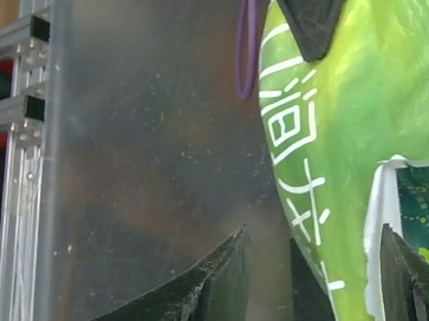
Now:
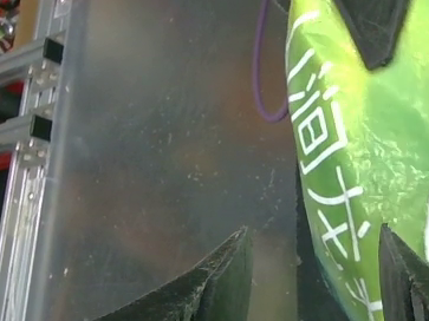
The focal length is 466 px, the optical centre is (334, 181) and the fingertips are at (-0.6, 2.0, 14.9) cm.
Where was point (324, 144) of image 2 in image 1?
[294, 138]
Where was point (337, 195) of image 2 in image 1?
[303, 184]
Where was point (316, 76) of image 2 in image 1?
[299, 80]
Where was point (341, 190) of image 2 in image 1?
[307, 180]
